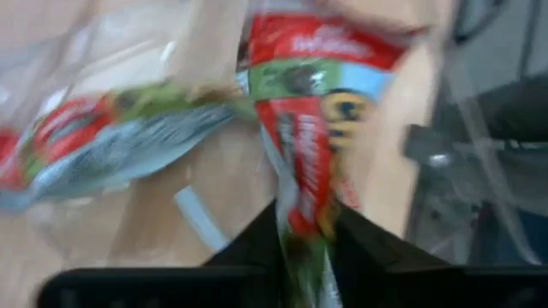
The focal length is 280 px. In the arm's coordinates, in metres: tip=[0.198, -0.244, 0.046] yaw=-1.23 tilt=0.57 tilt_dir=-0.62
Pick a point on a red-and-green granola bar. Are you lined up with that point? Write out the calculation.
Red-and-green granola bar: at (309, 162)
Going straight down, the gripper lands at: (251, 187)
Error right in the image: about -0.017 m (as if seen from straight overhead; perspective puts the point's pixel right of the landing spot)
Error up in the image: about 0.019 m
Image right, in the arm's axes = (cos(yaw), sin(yaw)) = (cos(-1.23), sin(-1.23)) = (0.334, -0.942)
Image up, in the arm's axes = (-sin(yaw), cos(yaw)) = (0.942, 0.334)
Move = error right * image right + error up * image up = -0.017 * (0.334, -0.942) + 0.019 * (0.942, 0.334) = (0.012, 0.022) m
Goal = tip + move = (0.198, -0.244) + (0.012, 0.022) = (0.210, -0.222) m
Distance to move = sqrt(0.012^2 + 0.022^2) = 0.025 m
Lined up (within 0.02 m)? 0.025 >= 0.02, so no
